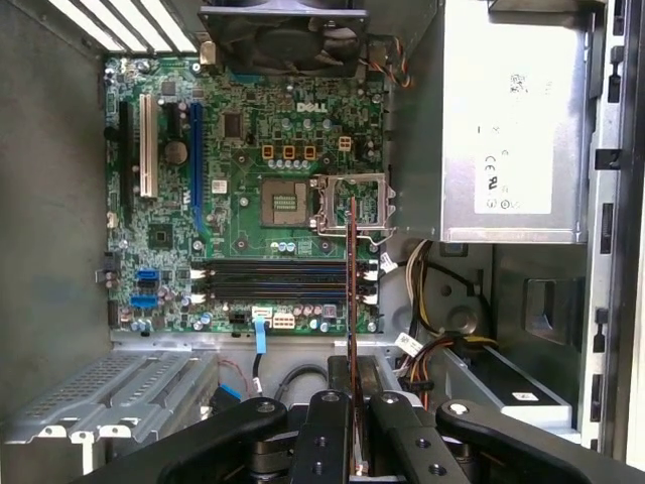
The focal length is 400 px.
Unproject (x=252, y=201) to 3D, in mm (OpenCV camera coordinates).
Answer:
(-63, -40, 354)

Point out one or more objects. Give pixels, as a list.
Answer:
- ram (352,283)

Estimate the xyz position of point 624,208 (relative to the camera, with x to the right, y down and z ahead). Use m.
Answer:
(0.157, -0.020, 0.205)

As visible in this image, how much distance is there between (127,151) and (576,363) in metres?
0.37

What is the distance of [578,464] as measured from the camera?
81 millimetres

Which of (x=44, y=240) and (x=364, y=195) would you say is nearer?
(x=44, y=240)

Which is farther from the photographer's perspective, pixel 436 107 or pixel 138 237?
pixel 138 237

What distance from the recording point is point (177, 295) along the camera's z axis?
35.7cm

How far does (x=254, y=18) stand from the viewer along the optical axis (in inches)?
8.39

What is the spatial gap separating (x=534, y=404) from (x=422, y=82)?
0.669 feet

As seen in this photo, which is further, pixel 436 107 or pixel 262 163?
pixel 262 163

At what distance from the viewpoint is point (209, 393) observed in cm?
33.5

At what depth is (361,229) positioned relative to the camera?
1.102 ft

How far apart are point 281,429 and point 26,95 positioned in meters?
0.28

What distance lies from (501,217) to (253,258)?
0.21 metres

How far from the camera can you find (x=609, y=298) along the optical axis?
211mm

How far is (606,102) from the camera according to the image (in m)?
0.20

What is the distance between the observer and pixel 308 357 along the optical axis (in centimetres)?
37.9
